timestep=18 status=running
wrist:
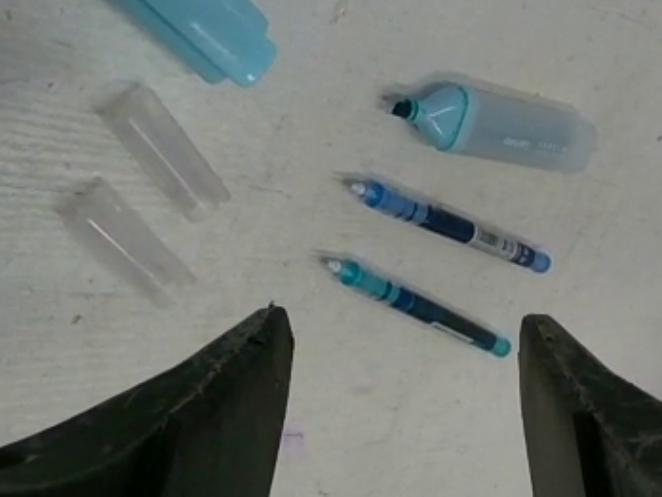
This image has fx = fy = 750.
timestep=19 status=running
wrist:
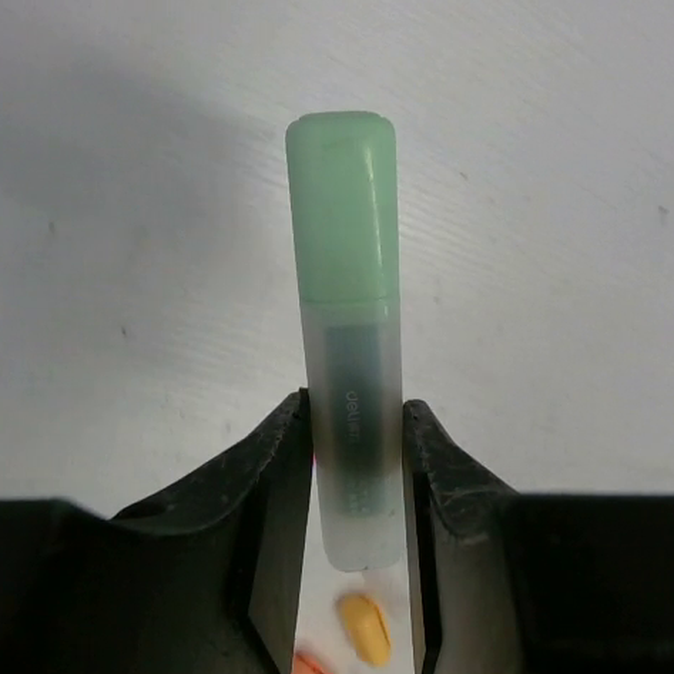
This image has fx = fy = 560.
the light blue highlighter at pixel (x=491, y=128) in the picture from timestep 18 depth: 265 millimeters.
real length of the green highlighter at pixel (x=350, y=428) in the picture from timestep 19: 111 millimeters.
